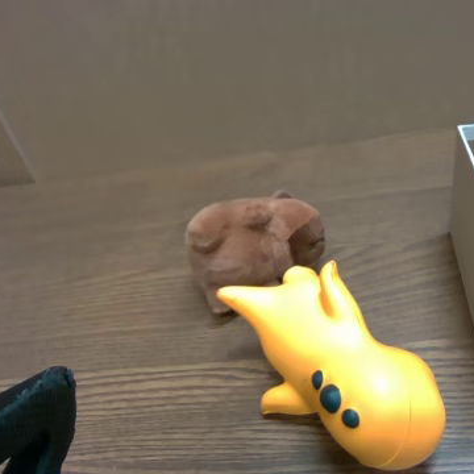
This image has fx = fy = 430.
How far is the brown plush toy at pixel (254,236) beyond where the jaws currently end, along the gripper axis?
Answer: around 22.3 centimeters
Where is the large orange toy at pixel (360,382) left-right relative to the gripper fingers, and how far?
Answer: right: 3.4 centimeters
Determine if the brown plush toy at pixel (254,236) is positioned left of the end effector.
Answer: yes
